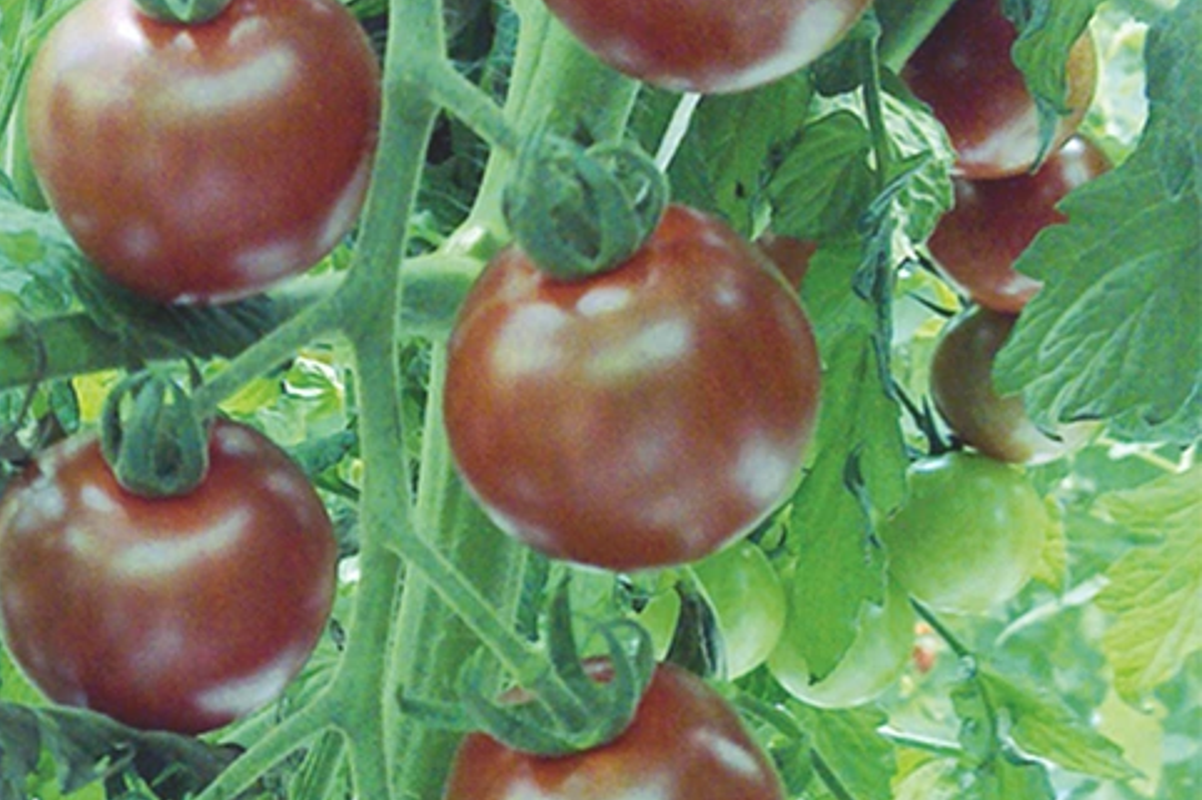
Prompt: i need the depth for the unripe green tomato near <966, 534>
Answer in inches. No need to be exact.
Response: Roughly 20 inches.

